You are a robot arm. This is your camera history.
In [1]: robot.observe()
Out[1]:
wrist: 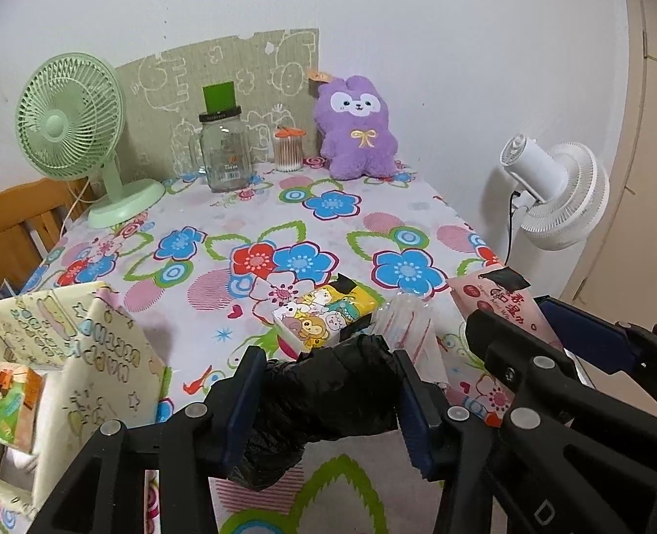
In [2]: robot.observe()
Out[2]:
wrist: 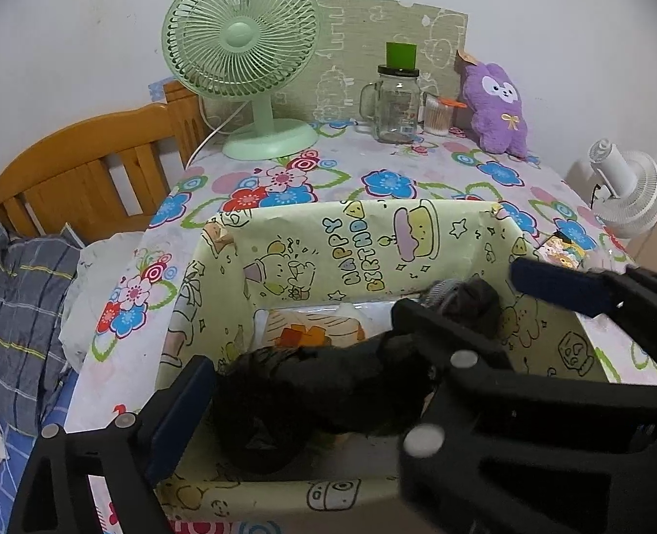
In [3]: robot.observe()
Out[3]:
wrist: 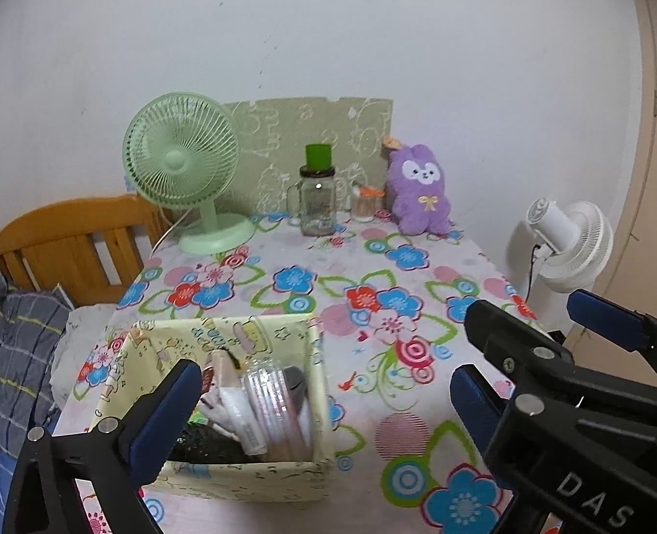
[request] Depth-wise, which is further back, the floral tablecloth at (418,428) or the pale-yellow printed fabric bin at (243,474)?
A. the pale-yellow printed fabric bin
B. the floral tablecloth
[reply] B. the floral tablecloth
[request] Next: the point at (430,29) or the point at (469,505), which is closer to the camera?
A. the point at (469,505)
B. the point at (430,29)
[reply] A. the point at (469,505)
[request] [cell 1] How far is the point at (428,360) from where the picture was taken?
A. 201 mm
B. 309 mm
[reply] A. 201 mm
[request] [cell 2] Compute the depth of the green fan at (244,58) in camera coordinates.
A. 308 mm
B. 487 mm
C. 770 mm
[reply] A. 308 mm
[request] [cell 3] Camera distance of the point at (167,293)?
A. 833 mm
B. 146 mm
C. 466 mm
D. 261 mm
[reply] C. 466 mm
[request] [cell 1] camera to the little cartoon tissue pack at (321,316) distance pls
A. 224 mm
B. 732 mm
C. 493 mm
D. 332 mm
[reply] A. 224 mm
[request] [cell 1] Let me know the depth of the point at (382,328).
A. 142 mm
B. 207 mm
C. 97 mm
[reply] B. 207 mm
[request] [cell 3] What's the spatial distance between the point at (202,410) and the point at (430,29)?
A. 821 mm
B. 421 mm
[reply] A. 821 mm
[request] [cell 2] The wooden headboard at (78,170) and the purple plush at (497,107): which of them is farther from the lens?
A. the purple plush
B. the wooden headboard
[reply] B. the wooden headboard
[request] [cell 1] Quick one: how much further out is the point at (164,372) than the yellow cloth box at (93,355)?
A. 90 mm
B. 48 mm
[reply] A. 90 mm
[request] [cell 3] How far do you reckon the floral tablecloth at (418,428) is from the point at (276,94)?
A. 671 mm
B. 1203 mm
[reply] A. 671 mm
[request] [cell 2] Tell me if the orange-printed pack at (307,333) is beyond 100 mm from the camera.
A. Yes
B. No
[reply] A. Yes
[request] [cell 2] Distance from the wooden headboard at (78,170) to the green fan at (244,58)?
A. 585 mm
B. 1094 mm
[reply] A. 585 mm
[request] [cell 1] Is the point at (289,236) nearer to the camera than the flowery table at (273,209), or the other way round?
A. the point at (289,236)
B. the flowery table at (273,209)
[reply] A. the point at (289,236)
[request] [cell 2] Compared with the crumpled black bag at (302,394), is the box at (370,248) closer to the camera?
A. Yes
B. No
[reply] B. No
